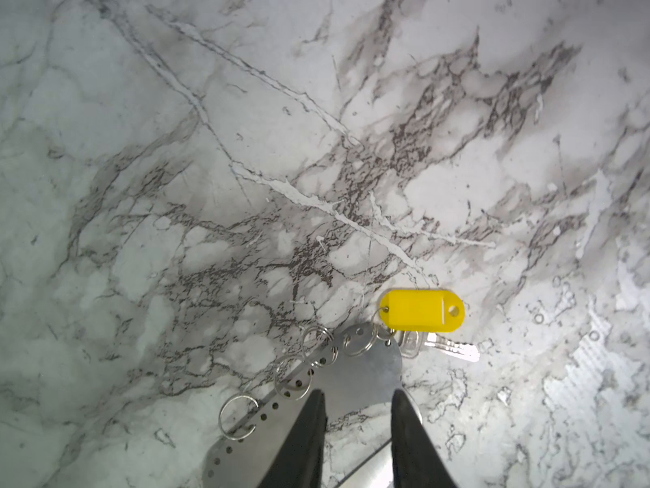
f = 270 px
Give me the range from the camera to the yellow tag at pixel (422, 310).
about 6.0 inches

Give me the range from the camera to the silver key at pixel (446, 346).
about 6.0 inches

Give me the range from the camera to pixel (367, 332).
about 6.3 inches

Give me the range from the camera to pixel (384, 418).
about 6.3 inches

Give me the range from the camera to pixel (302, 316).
about 6.8 inches

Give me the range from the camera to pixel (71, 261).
about 8.2 inches

